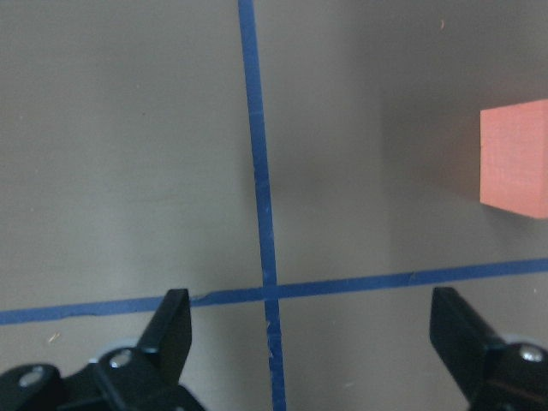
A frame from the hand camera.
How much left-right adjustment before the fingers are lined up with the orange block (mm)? right: 124
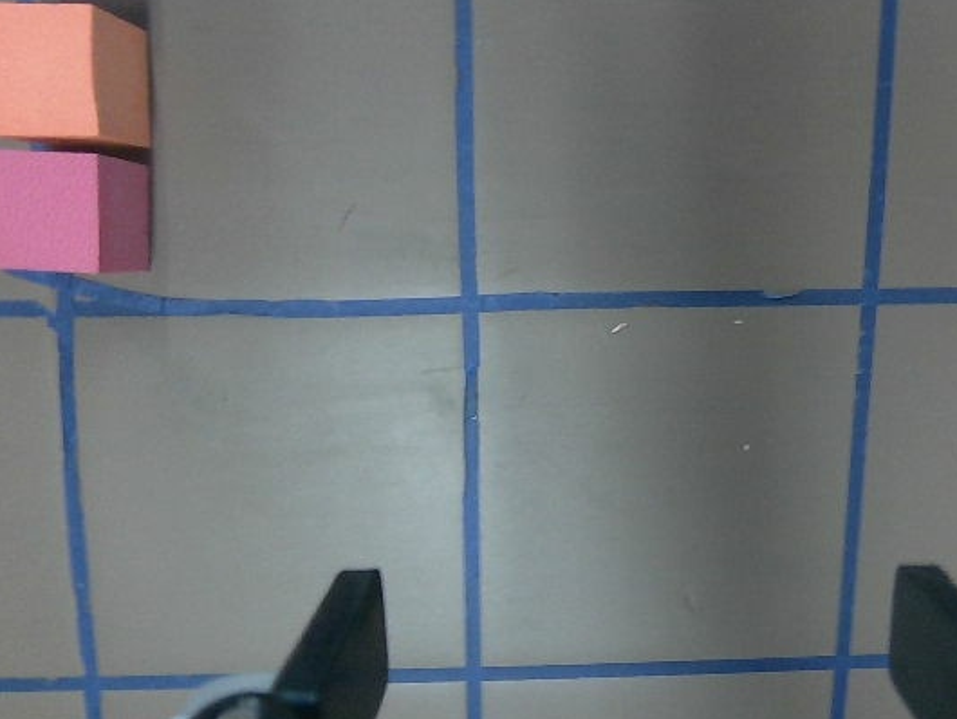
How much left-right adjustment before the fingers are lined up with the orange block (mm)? left: 266
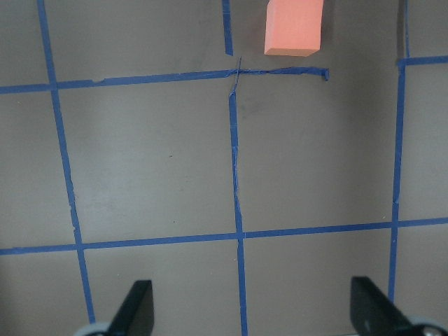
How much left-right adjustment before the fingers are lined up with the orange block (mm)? right: 65
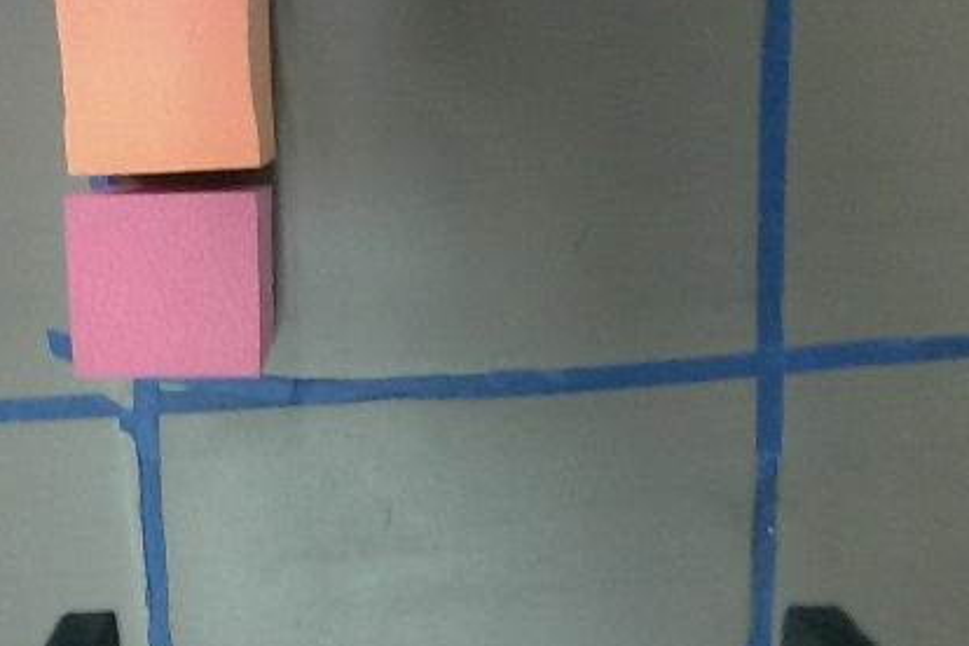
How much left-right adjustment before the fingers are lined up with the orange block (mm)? left: 77
